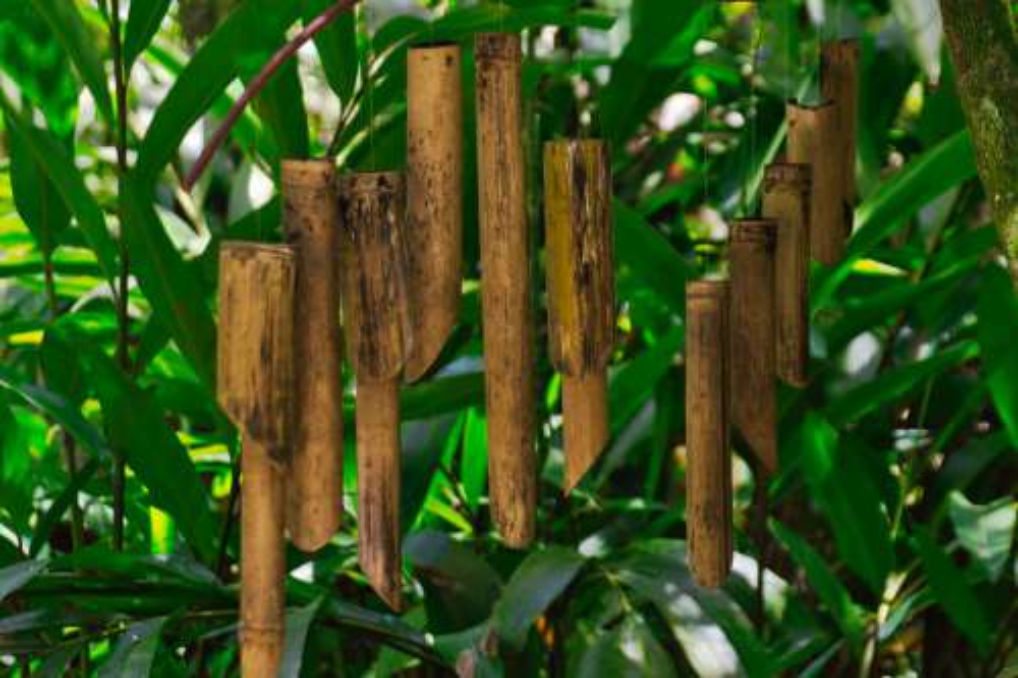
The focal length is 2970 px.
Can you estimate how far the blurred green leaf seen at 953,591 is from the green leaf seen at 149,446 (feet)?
2.3 ft
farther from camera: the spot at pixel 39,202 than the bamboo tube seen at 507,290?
Yes
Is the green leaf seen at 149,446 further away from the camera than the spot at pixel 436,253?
Yes
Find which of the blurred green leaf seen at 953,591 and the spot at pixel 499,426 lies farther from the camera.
The blurred green leaf seen at 953,591
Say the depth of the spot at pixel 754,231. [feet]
6.5 ft
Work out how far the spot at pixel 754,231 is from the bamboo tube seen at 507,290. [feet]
0.7 ft
